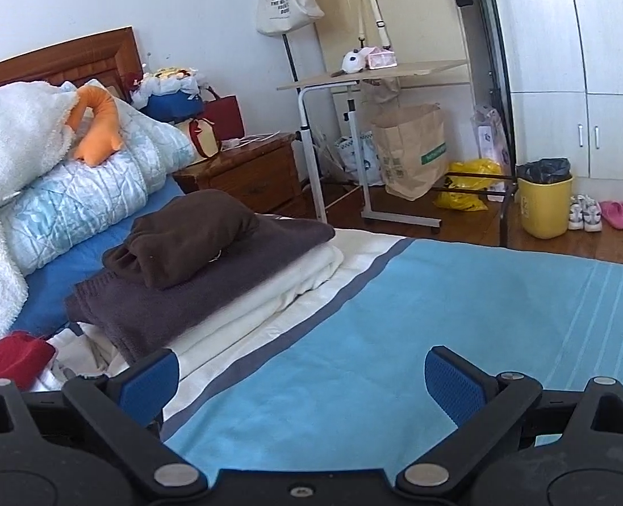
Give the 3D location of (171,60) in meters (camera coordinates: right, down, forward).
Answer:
(-0.521, -0.728, 1.413)

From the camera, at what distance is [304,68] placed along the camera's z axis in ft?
6.367

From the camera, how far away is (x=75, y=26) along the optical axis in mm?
1099

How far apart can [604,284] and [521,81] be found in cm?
130.6

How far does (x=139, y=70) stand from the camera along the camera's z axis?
4.184 ft

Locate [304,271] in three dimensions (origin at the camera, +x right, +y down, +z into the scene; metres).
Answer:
(-0.010, 0.026, 0.605)

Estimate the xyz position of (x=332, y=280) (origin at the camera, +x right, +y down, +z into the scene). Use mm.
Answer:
(32, 42, 649)

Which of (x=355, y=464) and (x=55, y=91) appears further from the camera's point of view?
(x=55, y=91)

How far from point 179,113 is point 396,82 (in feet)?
3.412

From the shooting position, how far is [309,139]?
4.738 feet

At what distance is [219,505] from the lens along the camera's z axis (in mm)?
50

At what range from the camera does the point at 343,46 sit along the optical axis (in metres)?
1.929

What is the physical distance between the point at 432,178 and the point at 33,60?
1482 mm

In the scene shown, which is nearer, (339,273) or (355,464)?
(355,464)

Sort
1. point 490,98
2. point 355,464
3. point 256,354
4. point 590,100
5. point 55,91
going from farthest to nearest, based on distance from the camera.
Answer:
point 490,98
point 590,100
point 55,91
point 256,354
point 355,464

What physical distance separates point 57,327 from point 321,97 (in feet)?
5.177

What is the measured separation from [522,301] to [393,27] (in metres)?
1.660

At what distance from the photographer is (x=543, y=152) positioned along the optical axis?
154.3 centimetres

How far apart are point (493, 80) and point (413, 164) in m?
0.542

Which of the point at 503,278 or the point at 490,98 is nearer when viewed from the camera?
the point at 503,278

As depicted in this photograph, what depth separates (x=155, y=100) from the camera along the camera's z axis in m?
1.199

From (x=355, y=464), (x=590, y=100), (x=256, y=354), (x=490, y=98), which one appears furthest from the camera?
(x=490, y=98)

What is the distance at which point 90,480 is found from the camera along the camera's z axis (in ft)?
0.164
